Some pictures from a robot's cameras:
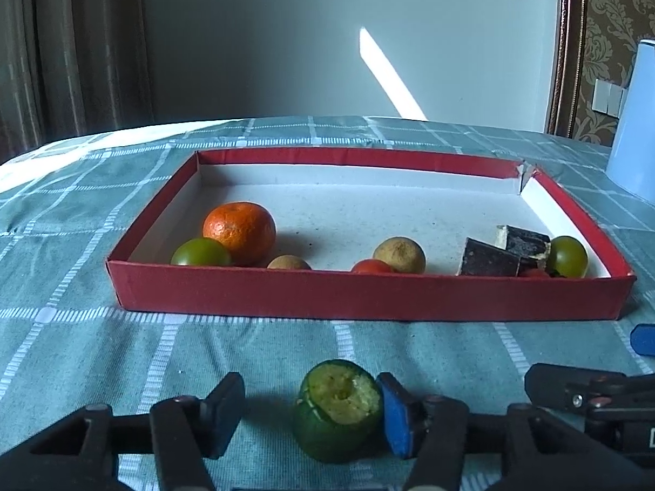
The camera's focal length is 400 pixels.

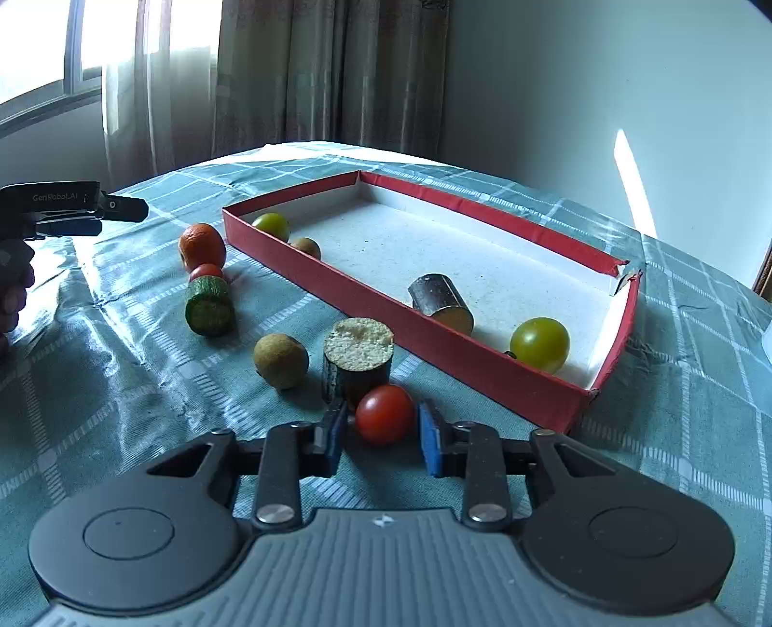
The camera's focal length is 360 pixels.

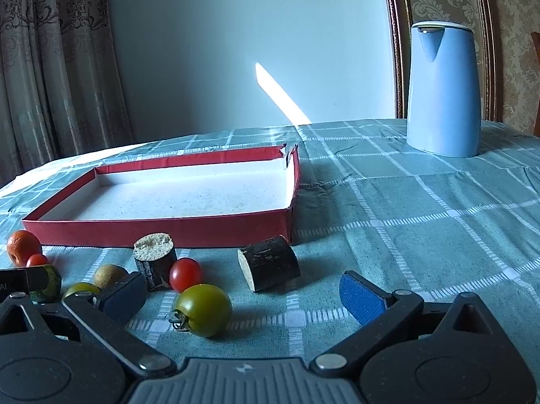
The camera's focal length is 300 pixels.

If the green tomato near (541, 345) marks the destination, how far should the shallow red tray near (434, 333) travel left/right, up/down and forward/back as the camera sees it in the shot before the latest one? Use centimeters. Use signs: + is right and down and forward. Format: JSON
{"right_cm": 5.8, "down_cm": 0.7, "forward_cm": -0.3}
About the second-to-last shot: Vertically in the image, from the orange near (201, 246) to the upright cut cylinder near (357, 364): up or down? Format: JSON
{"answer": "down"}
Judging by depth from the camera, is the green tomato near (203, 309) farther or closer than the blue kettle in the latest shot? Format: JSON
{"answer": "closer"}
